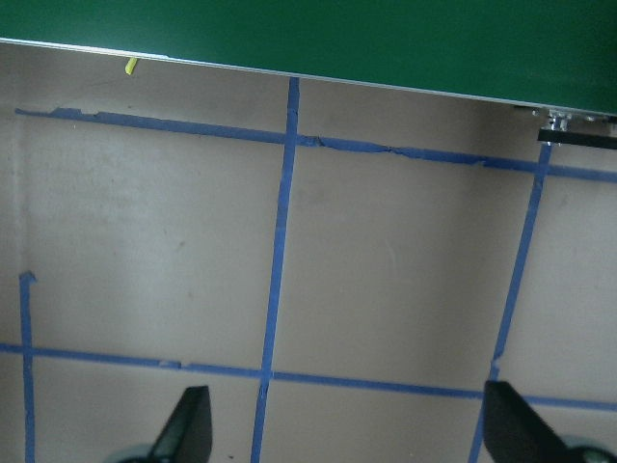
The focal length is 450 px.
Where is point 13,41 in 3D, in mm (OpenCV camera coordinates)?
(-209, -132, 310)

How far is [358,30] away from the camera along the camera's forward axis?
30.9 centimetres

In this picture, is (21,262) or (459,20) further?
(21,262)

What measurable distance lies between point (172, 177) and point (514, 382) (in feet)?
1.26

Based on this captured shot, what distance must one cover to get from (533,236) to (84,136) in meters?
0.41

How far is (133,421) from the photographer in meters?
0.45

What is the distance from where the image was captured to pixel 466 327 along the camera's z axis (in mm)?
429

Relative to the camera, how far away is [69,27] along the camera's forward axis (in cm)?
30.8

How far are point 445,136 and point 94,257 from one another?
0.34 meters

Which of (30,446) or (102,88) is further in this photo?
(30,446)

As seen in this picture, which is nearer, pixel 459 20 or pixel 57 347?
pixel 459 20

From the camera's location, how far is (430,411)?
44.8 centimetres

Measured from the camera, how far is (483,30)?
12.13 inches

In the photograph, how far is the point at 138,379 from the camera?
0.44 metres

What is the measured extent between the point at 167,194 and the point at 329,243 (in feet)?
0.50

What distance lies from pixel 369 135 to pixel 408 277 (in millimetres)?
136

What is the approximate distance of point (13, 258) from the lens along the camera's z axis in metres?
0.42

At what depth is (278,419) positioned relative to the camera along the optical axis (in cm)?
45.1

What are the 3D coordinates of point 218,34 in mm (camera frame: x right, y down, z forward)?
(-65, -137, 309)

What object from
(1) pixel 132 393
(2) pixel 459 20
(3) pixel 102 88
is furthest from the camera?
(1) pixel 132 393

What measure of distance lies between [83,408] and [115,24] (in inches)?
14.36

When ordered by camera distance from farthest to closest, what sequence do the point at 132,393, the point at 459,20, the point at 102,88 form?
the point at 132,393 → the point at 102,88 → the point at 459,20

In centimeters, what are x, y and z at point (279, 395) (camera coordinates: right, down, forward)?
(-3.3, 16.5, 44.5)
